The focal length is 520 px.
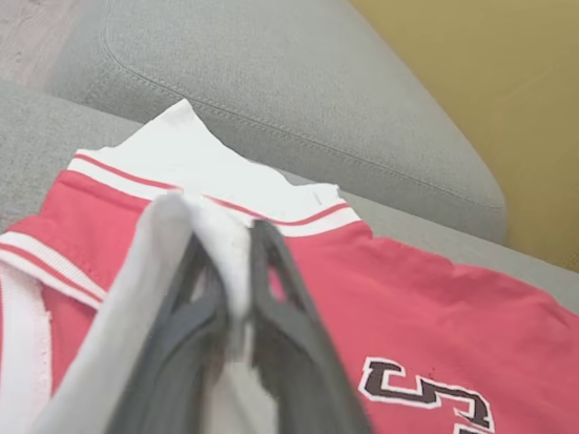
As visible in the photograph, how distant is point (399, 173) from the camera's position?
577mm

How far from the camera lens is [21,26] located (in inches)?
44.20

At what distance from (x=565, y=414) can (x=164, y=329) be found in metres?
0.26

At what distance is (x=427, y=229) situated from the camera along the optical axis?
0.40 meters

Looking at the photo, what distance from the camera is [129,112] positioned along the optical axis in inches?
18.21

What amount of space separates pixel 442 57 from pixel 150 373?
100.0 centimetres

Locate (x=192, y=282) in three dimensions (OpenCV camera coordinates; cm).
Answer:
(-1.6, 1.1, 8.5)

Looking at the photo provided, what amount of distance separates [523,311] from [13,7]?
51.74 inches

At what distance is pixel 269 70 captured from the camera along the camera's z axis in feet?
1.81

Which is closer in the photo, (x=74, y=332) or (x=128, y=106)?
(x=74, y=332)

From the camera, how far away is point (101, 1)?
1.884 feet

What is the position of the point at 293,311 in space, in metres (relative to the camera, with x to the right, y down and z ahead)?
(0.000, 0.014, 0.080)

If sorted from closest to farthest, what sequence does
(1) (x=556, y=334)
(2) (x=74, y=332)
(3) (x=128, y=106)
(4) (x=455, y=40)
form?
(2) (x=74, y=332) < (1) (x=556, y=334) < (3) (x=128, y=106) < (4) (x=455, y=40)

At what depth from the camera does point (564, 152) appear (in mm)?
687

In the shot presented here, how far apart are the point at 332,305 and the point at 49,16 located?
1.30 metres

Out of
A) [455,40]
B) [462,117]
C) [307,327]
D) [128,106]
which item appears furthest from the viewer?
[455,40]

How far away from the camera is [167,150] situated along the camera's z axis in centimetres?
29.0

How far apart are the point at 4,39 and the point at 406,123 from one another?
2.998 ft

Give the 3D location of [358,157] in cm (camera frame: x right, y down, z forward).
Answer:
(7.2, -6.4, 55.5)

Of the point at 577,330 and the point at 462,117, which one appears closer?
the point at 577,330

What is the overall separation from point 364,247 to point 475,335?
0.240 feet

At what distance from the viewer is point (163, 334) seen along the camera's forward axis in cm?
7.5

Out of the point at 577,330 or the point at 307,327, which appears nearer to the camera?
the point at 307,327
